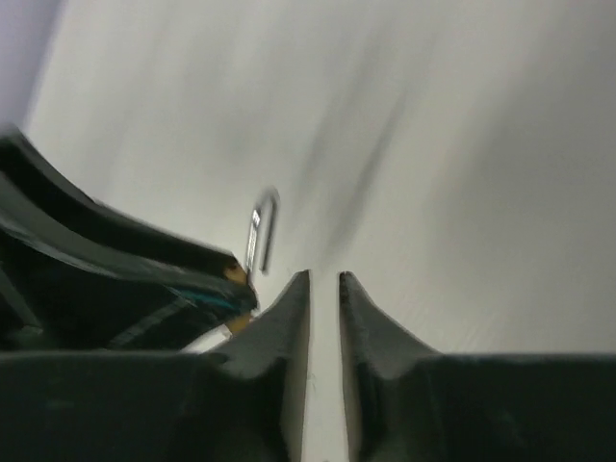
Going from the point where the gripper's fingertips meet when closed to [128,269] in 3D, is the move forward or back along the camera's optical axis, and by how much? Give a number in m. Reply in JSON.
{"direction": "forward", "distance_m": 0.024}

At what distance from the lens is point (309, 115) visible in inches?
13.32

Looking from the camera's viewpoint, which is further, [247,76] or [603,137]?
[247,76]

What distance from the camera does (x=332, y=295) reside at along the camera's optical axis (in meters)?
0.31

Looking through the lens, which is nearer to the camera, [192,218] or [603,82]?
[603,82]

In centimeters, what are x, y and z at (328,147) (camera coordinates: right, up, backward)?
(1.6, 6.5, -32.5)

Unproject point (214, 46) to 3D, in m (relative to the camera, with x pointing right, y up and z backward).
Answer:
(-0.092, 0.182, -0.414)

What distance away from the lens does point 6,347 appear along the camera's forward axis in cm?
15.2

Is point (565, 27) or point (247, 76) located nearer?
point (565, 27)

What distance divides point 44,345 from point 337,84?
0.26m

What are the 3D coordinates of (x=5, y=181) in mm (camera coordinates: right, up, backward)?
(-103, 17, -145)

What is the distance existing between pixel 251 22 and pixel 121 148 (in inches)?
8.56

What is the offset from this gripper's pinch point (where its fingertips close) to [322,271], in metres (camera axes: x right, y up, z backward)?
(0.006, -0.014, -0.169)

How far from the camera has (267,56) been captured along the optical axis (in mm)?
372

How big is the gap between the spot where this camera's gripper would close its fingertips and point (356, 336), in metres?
0.06

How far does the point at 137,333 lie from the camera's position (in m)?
0.19

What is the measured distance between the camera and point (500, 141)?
25.1 cm

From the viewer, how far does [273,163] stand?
0.36 meters

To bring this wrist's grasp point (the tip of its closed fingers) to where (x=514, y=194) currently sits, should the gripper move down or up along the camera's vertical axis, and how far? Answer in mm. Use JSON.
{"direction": "up", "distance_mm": 39}

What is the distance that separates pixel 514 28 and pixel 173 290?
25.1cm

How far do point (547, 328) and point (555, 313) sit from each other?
10 mm

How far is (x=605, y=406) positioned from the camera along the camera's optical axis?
0.03 metres

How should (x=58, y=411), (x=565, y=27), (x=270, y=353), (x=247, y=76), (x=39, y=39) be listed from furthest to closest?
(x=39, y=39), (x=247, y=76), (x=565, y=27), (x=270, y=353), (x=58, y=411)

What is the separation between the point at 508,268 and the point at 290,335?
196 millimetres

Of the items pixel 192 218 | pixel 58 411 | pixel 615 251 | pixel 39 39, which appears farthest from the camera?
pixel 39 39

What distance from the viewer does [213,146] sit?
402 millimetres

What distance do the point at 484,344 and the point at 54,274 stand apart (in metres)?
0.23
